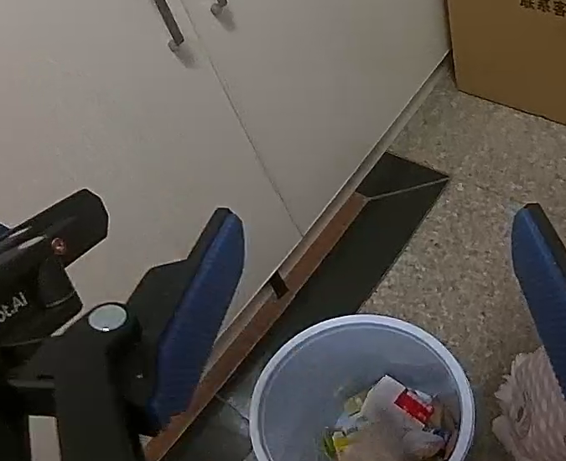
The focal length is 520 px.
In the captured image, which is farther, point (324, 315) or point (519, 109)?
point (519, 109)

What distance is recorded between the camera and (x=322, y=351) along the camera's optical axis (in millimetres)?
645

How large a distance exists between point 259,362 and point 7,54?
65.8cm

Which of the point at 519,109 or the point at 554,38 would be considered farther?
the point at 519,109

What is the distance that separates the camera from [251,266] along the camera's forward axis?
0.84 metres

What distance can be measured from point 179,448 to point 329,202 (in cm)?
53.3

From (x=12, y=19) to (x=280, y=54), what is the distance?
1.230 ft

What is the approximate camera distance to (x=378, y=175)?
1020mm

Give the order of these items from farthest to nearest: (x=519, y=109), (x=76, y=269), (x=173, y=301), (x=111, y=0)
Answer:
(x=519, y=109) → (x=76, y=269) → (x=111, y=0) → (x=173, y=301)

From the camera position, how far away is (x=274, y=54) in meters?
0.66

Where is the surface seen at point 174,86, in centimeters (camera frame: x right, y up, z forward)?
(-12.7, 15.8, 57.1)

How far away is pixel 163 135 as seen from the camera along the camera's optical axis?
1.949 feet

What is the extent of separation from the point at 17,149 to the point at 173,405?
1.519ft

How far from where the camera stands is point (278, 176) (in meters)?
0.79

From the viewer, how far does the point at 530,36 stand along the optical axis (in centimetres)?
81.1

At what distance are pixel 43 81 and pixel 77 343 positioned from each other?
44.8 cm

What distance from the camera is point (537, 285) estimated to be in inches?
3.82

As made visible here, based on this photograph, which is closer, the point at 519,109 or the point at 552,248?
the point at 552,248

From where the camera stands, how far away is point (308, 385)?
67.8 centimetres

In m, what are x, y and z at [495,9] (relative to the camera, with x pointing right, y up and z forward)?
(0.383, 0.389, 0.814)

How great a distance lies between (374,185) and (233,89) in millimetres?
457

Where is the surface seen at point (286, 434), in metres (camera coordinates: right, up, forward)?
(-0.006, -0.272, 0.648)

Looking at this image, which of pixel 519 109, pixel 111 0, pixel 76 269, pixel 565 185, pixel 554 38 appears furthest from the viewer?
pixel 519 109
